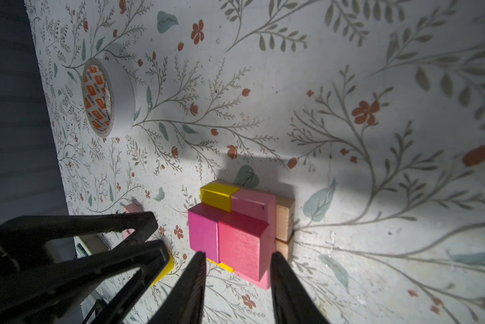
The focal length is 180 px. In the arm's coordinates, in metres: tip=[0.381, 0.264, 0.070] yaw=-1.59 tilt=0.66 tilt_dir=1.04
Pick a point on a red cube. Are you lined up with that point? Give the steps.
Red cube: at (244, 243)
Going straight down, the gripper lands at: (250, 246)
Gap right in the image ≈ -0.005 m
Gap up in the image ≈ 0.000 m
Image right, in the arm's axes = (cos(yaw), sin(yaw)) = (cos(-1.59), sin(-1.59)) = (-0.019, -1.000)
Image up, in the arm's axes = (-sin(yaw), cos(yaw)) = (1.000, -0.019)
Move = gap right × image right + gap up × image up = -0.005 × (-0.019, -1.000) + 0.000 × (1.000, -0.019) = (0.000, 0.005) m
New position = tip + move = (0.381, 0.264) + (0.000, 0.005) = (0.381, 0.269) m
Distance to move = √(0.000² + 0.005²) = 0.005 m
Lined up (within 0.02 m)? 0.005 < 0.02, so yes
